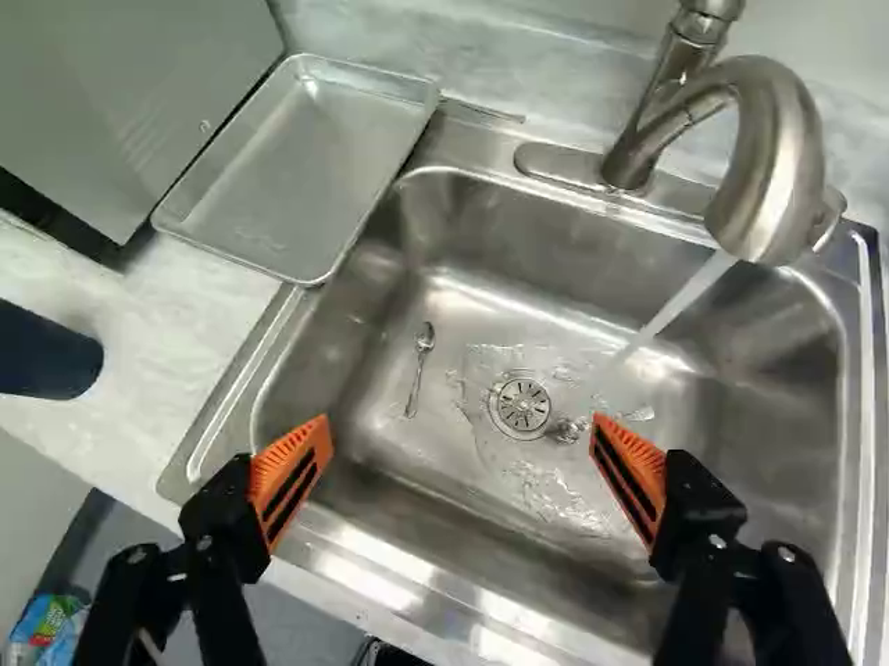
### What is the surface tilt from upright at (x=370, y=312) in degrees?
4

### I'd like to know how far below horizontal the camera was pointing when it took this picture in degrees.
69

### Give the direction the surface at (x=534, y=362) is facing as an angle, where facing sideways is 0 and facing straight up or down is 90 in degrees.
81

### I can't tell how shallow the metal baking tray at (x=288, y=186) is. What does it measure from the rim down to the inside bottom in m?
0.02

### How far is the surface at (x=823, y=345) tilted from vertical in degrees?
14

